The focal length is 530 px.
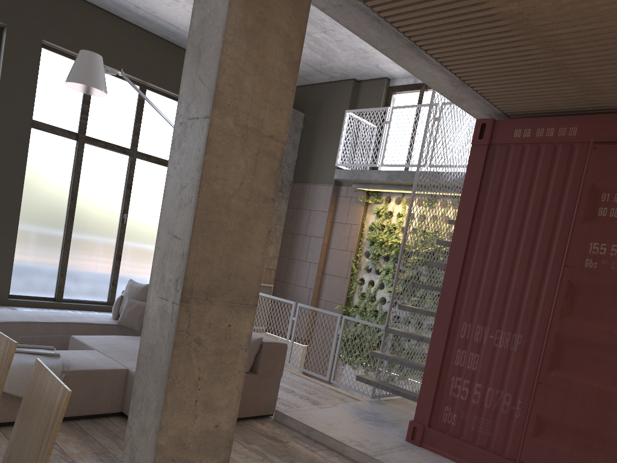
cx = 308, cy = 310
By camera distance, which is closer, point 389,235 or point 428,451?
point 428,451

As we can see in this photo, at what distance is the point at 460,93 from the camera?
175 inches

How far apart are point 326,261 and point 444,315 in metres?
5.42

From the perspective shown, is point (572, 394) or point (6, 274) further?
point (6, 274)

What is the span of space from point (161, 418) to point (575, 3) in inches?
123

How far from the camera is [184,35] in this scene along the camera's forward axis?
932 centimetres

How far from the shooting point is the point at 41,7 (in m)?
8.19

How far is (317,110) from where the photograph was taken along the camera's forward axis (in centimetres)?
1047

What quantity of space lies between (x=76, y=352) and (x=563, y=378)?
165 inches

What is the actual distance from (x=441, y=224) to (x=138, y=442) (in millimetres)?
6900

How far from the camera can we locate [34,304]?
8.99 meters

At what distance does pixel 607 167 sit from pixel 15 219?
328 inches

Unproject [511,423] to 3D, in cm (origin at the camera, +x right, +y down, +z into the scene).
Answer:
(173, 96, 450)

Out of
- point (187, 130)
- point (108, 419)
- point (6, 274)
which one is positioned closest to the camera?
point (187, 130)

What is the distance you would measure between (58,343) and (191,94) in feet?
13.9

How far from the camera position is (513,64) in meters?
3.70

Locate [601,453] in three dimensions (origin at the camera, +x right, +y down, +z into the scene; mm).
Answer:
(2221, 1075, 4004)

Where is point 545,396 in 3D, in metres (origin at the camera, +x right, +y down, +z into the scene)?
(1.92, 0.69, 4.28)

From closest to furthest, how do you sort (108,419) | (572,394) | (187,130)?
(187,130)
(572,394)
(108,419)

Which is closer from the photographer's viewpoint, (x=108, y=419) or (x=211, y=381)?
(x=211, y=381)

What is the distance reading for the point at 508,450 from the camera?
4505 mm

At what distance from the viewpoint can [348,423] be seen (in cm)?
537

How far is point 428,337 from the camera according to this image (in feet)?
19.8
